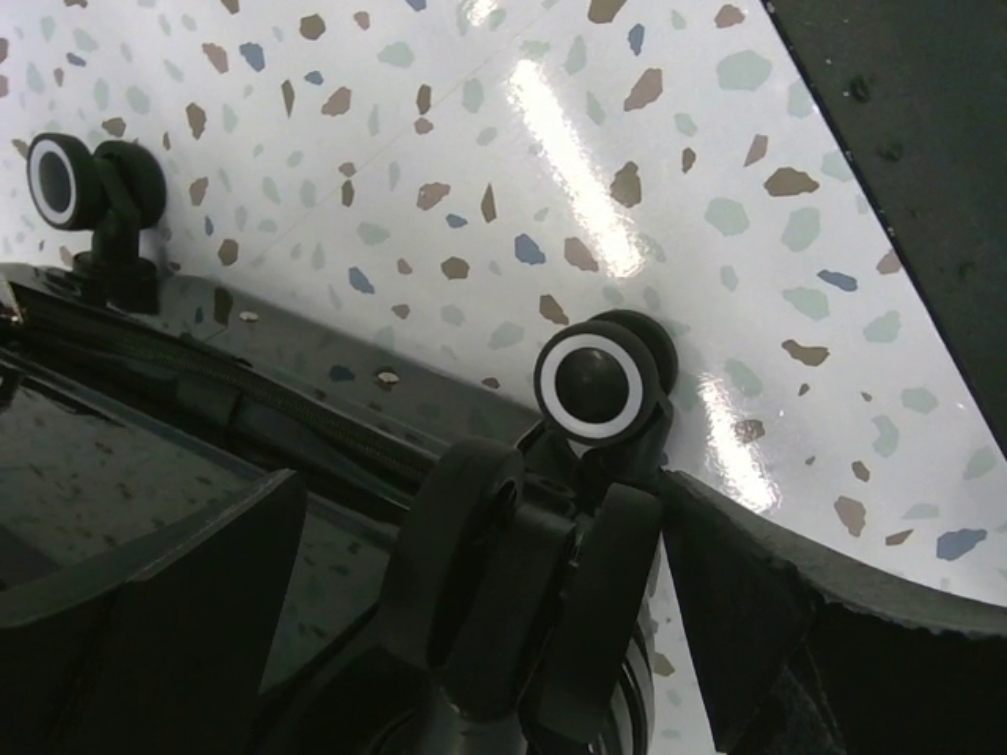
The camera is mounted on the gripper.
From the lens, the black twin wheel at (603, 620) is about 12.7 centimetres away.
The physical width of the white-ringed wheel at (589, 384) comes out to 6.9 centimetres.
